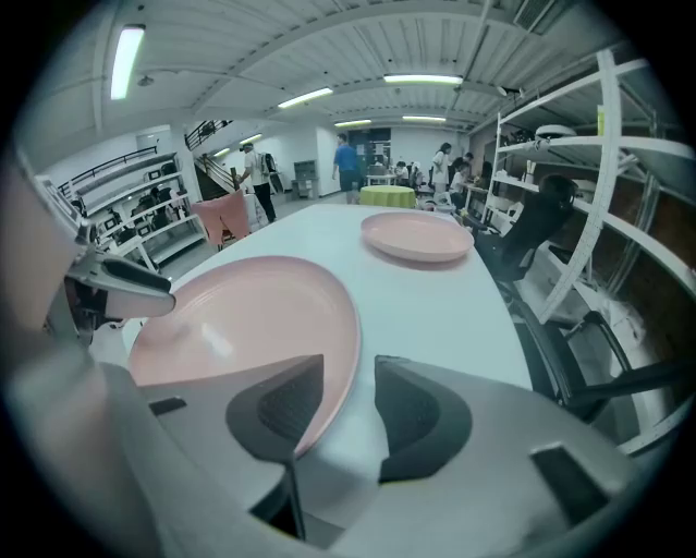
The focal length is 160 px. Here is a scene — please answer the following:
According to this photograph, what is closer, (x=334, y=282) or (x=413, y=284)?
(x=334, y=282)

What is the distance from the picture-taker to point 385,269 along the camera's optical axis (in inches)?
10.70

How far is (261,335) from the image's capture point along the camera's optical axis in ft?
0.547

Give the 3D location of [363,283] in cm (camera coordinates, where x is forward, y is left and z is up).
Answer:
(24.6, -2.3, -0.7)

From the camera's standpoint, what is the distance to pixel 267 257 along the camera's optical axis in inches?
8.92

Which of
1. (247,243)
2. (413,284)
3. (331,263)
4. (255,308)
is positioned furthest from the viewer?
(247,243)

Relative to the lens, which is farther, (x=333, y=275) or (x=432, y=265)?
(x=432, y=265)

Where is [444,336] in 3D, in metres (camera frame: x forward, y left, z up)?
(0.167, -0.111, -0.066)

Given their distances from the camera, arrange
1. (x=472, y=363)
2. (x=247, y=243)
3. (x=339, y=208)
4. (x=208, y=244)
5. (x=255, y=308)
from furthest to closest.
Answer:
(x=208, y=244) > (x=339, y=208) > (x=247, y=243) > (x=255, y=308) > (x=472, y=363)

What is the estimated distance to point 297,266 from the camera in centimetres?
21.9

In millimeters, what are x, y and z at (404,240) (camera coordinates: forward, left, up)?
(361, -131, 89)

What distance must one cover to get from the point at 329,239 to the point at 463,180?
14.458 feet

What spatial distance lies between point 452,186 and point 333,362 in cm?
449.6

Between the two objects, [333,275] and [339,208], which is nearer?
[333,275]

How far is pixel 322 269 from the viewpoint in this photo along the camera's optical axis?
7.88 inches

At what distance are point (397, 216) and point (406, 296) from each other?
303mm

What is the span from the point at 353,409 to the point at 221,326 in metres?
0.176

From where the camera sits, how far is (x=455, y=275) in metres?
0.252

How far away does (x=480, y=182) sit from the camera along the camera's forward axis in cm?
281.7

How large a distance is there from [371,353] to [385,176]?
4355 millimetres

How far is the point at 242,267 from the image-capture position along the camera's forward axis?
218 millimetres

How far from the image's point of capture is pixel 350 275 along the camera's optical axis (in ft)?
0.867

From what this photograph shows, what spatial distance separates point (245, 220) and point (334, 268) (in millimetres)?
2194
